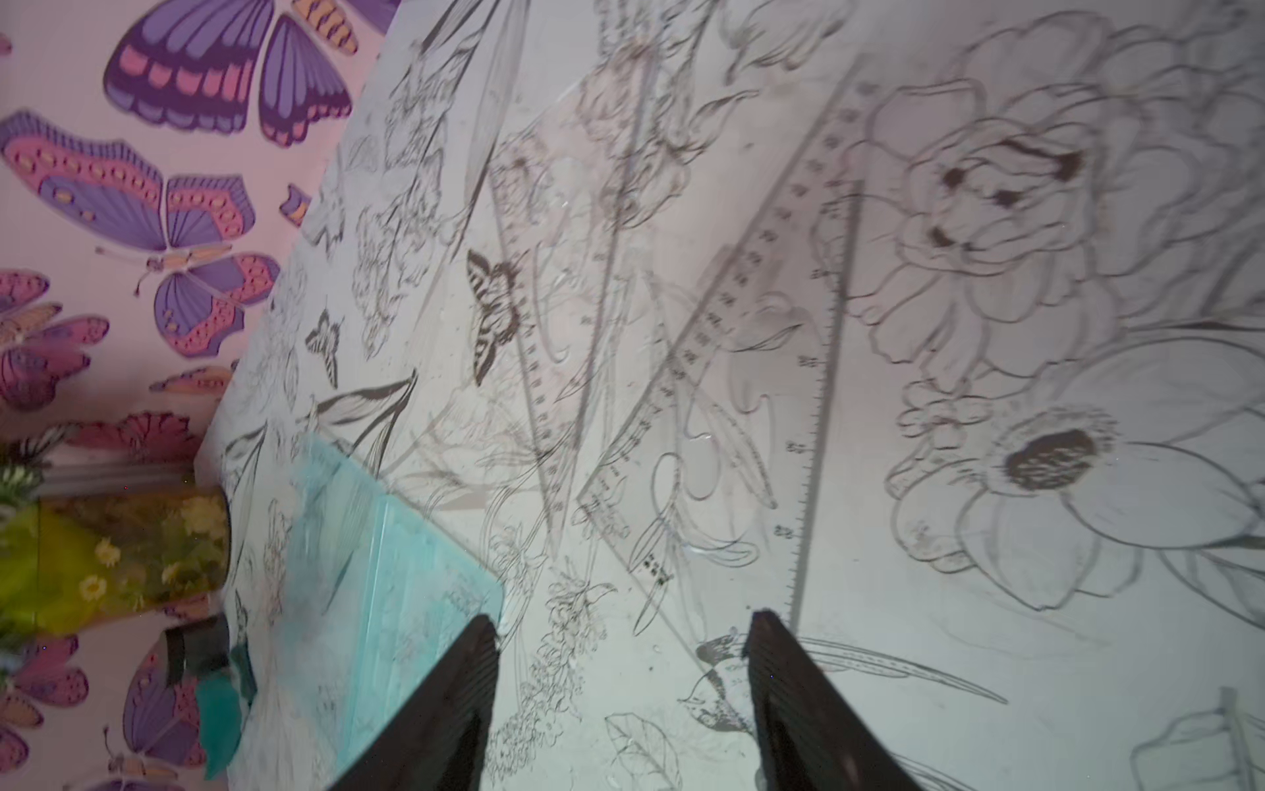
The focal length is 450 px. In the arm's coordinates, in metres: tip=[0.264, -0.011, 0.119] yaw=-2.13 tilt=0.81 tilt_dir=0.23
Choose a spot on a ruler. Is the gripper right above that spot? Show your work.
Ruler: pixel (700, 490)
Spot straight below the gripper: (784, 537)
Error right in the image ≈ -0.037 m
Error up in the image ≈ 0.014 m
Image right, in the arm's axes = (cos(yaw), sin(yaw)) = (cos(-2.13), sin(-2.13)) = (-0.531, -0.848)
Image up, in the arm's axes = (-sin(yaw), cos(yaw)) = (0.848, -0.531)
Move = error right * image right + error up * image up = -0.037 * (-0.531, -0.848) + 0.014 * (0.848, -0.531) = (0.032, 0.024) m
Target = tip + move = (0.264, -0.011) + (0.032, 0.024) = (0.296, 0.013) m
Length of the move = sqrt(0.032^2 + 0.024^2) = 0.040 m
Lined up (within 0.02 m)? 0.040 >= 0.02, so no
